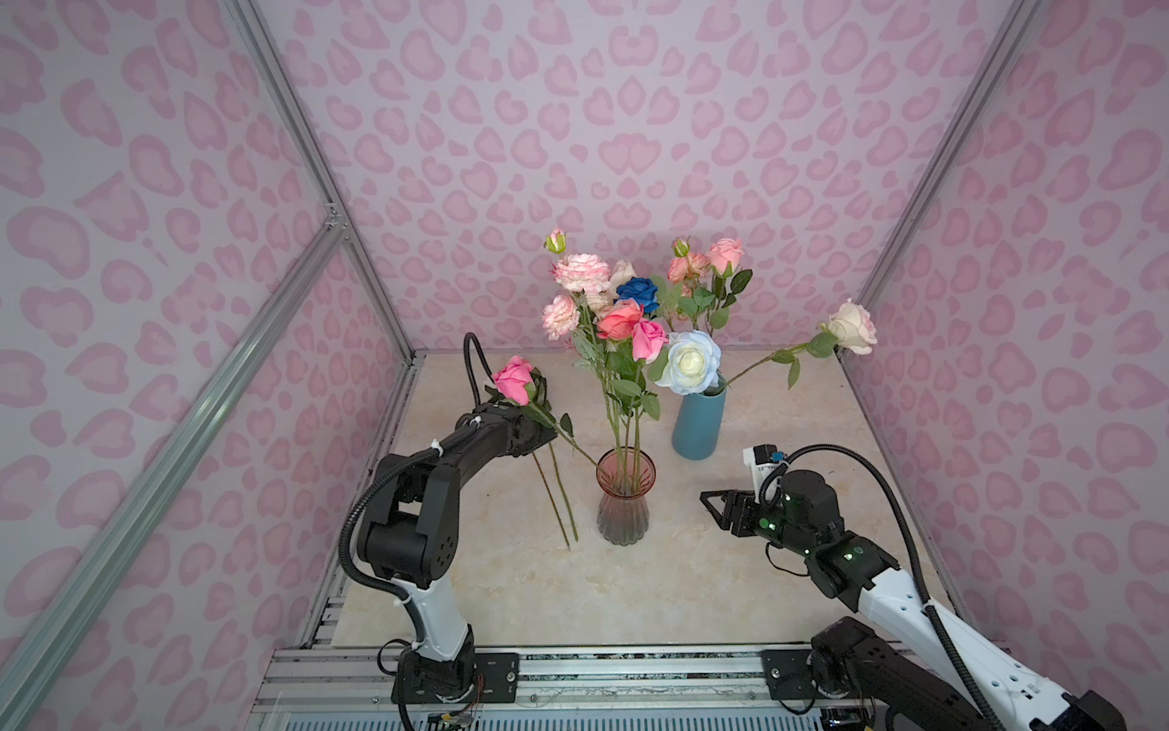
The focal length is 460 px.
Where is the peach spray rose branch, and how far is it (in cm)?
(601, 300), 71.5 cm
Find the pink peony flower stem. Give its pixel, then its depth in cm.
(578, 277), 60.6 cm
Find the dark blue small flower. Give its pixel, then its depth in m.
(642, 290), 0.687 m
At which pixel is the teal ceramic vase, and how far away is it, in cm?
(697, 428), 98.8 cm
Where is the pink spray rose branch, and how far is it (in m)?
(707, 295), 0.787 m
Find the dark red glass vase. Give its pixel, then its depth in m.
(625, 474), 0.798 m
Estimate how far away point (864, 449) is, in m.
1.05
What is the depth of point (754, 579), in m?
0.85
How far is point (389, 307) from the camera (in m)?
1.14
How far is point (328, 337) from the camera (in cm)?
94.3
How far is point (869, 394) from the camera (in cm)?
116.5
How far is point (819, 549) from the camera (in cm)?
61.3
